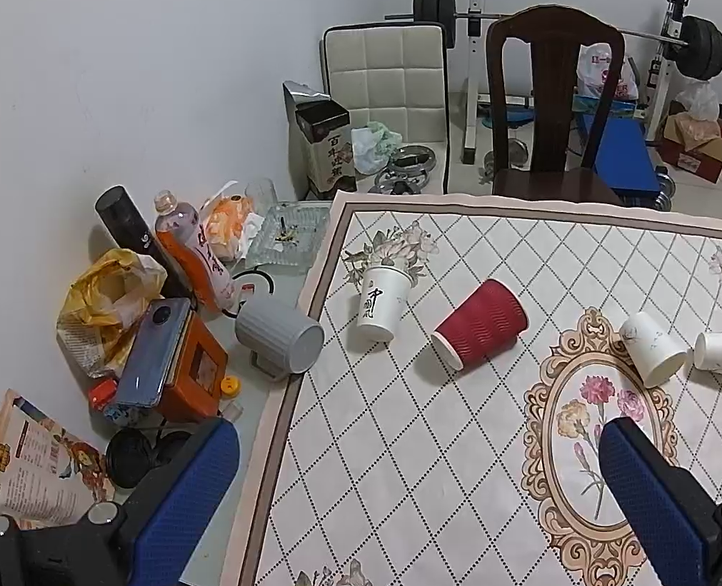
[request] 30 centimeters: is the surface at x=369, y=509 farther than that from the camera?
[reply] Yes
[request] 37 centimeters: is the surface at x=173, y=214 farther than that from the camera?
[reply] Yes
[request] 3 centimeters: is the surface at x=663, y=489 farther than that from the camera?
[reply] Yes
